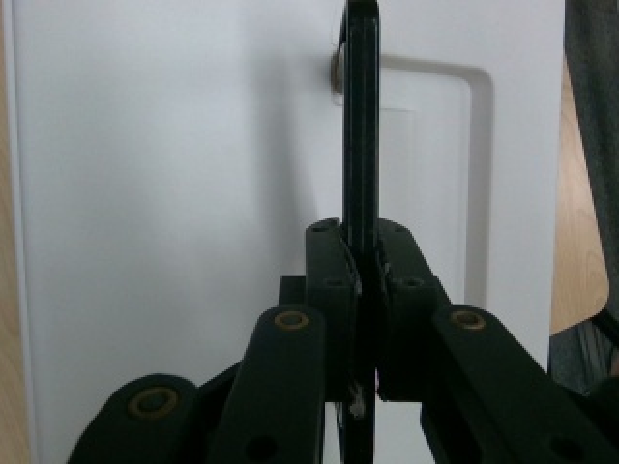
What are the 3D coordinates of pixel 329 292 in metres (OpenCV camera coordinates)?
(0.004, 0.011, 0.078)

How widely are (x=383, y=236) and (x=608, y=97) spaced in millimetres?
1422

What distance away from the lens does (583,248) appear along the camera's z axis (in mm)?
384

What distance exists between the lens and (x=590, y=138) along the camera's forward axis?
1.17 metres

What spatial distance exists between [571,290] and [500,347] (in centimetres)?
38.3

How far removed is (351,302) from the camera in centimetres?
7.9

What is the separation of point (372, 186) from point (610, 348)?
4.828 feet

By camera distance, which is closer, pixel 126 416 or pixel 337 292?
pixel 126 416

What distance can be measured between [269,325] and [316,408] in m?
0.02

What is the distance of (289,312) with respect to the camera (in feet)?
0.24

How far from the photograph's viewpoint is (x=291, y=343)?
2.64 inches

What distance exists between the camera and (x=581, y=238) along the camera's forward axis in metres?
0.38

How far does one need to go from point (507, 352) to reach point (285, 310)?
0.04 metres

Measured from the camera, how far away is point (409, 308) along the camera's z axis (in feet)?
0.25

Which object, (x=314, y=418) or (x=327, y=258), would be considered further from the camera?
(x=327, y=258)

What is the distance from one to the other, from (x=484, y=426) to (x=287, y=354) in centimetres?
2.9

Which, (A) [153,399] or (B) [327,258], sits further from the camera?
(B) [327,258]

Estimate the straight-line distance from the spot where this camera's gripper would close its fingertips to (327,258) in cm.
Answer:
2.4

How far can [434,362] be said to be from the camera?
2.84 inches

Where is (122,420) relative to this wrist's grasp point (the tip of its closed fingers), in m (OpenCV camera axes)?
(-0.036, 0.018, -0.058)

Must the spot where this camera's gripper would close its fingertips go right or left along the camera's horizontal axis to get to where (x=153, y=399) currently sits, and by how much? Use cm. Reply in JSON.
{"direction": "left", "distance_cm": 3.4}

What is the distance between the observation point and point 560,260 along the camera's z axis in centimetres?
37.6

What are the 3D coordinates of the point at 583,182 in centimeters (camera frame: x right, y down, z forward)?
(25.4, -4.6, 38.1)

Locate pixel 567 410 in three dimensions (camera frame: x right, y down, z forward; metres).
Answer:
(0.033, 0.023, 0.052)
